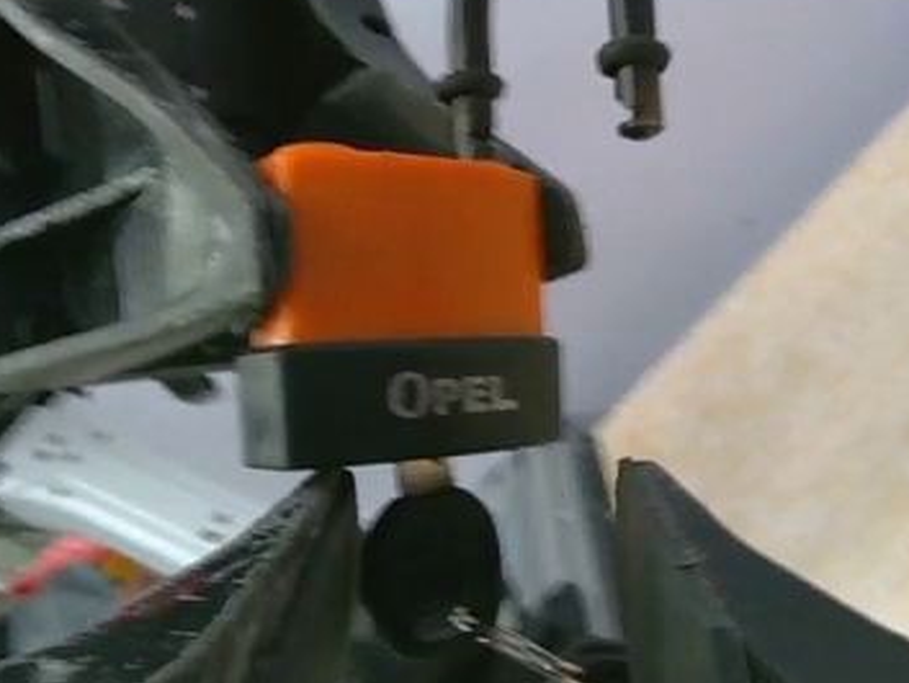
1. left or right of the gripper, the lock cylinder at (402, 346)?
Left
